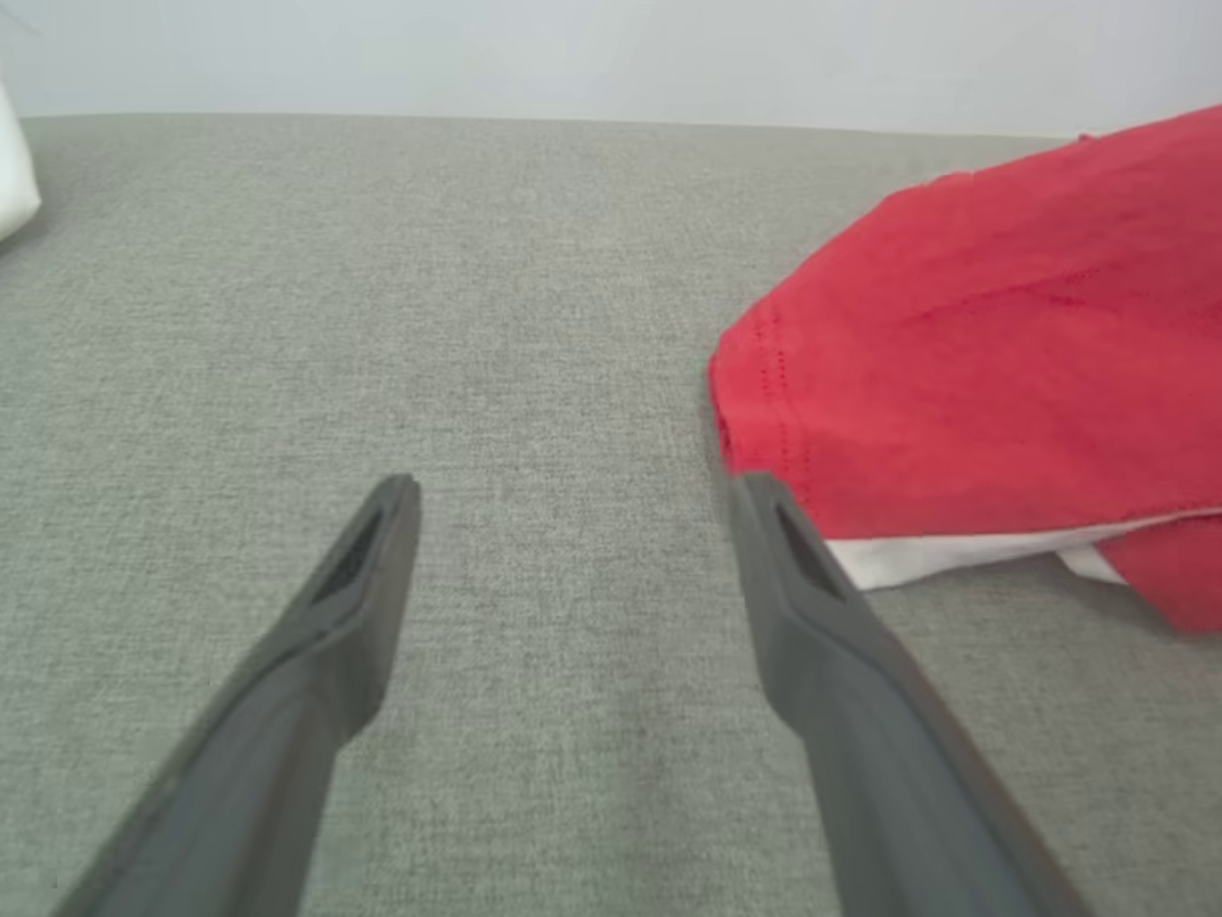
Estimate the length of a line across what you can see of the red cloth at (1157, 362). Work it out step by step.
Actual size: about 12.2 cm
Edges: (1120, 133), (1202, 630)
Size in pixels = sqrt((1202 - 1120)^2 + (630 - 133)^2) = 504 px
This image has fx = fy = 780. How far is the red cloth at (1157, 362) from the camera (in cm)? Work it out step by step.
Distance = focal length * actual size / size in pixels = 780 * 12.2 / 504 = 18.9 cm
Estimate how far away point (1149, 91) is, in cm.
59.5
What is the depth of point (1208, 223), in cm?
17.4
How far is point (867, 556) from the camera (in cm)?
18.5
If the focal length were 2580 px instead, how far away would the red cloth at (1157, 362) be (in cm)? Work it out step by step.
Distance = focal length * actual size / size in pixels = 2580 * 12.2 / 504 = 62.5 cm
